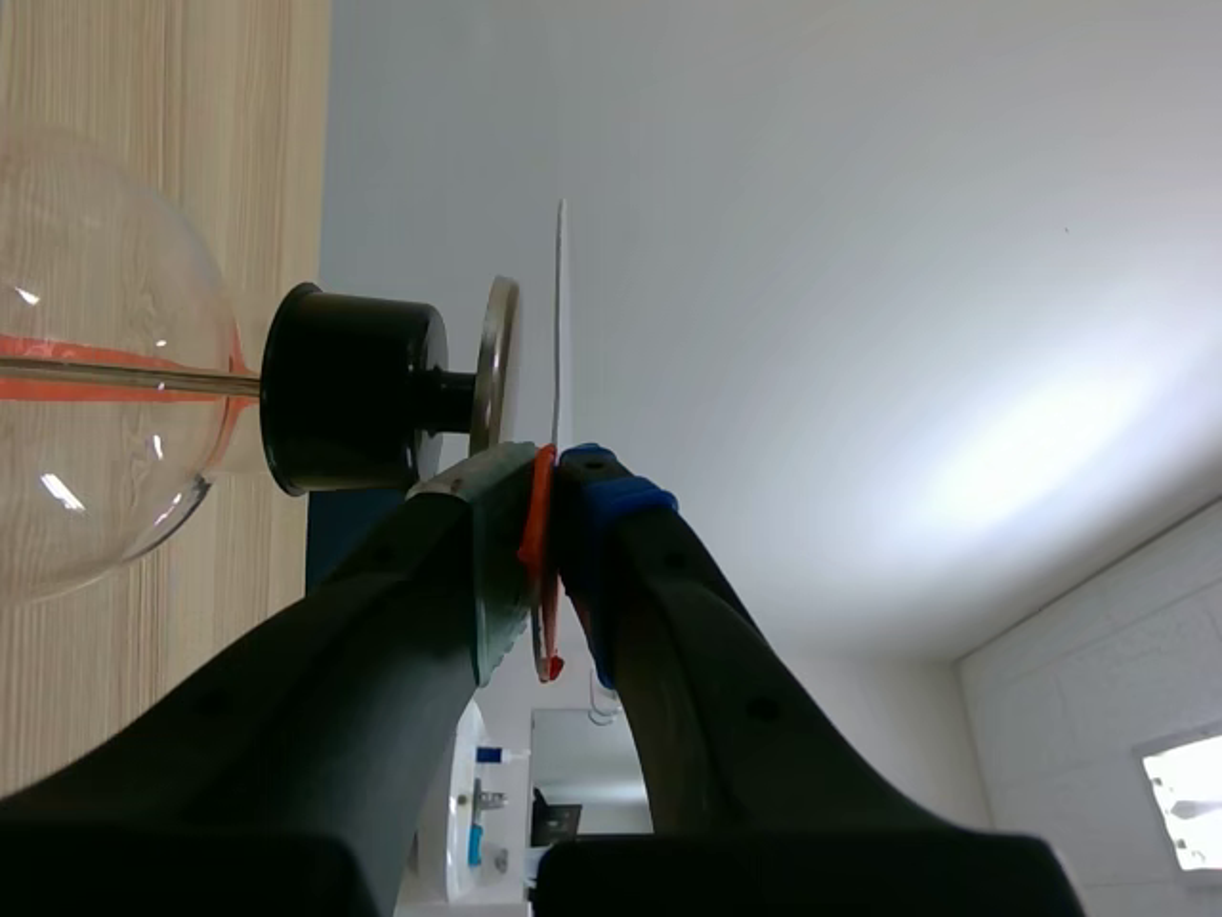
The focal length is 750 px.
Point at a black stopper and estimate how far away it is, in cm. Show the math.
Pixel: (346, 390)
Edge pixels: (387, 301), (394, 488)
Size in the image = √((394 - 387)² + (488 - 301)²) = 187 px
Real size ≈ 3.3 cm
Depth = focal length · real size / size in the image = 750 · 3.3 / 187 = 13.2 cm
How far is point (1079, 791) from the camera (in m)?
2.138
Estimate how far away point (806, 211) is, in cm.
111.3
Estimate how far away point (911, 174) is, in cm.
105.9
